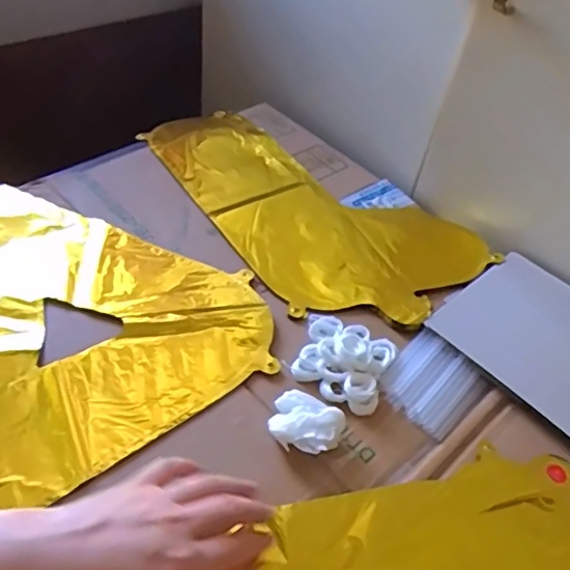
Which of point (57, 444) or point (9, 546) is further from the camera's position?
point (57, 444)

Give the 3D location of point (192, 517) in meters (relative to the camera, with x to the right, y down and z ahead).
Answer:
(-0.054, 0.134, 0.340)

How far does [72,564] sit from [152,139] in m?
0.541

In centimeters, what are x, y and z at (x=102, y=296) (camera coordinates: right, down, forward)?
(-16.5, 1.1, 53.3)

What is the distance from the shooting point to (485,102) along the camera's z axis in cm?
60.6

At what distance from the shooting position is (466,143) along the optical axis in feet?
2.090

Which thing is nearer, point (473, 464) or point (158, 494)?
point (158, 494)

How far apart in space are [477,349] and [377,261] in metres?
0.134

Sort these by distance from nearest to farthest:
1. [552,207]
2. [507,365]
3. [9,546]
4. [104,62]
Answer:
[9,546], [507,365], [552,207], [104,62]

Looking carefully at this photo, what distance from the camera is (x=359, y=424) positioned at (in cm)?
47.8

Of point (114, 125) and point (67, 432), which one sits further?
point (114, 125)

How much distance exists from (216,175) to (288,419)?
0.340 meters

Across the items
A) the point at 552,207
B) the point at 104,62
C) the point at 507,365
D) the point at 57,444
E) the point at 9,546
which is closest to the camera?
the point at 9,546

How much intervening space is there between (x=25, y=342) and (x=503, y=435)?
40.4 centimetres

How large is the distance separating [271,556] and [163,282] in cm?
26.2

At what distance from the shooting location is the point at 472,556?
410 millimetres

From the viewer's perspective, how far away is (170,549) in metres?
0.318

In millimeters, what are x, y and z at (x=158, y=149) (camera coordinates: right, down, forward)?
(-155, -165, 718)

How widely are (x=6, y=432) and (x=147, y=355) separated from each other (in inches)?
4.71

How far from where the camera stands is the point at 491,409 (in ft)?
1.651

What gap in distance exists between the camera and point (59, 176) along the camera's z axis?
0.673m

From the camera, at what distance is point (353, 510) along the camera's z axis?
42.5 centimetres

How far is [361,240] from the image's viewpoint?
627mm
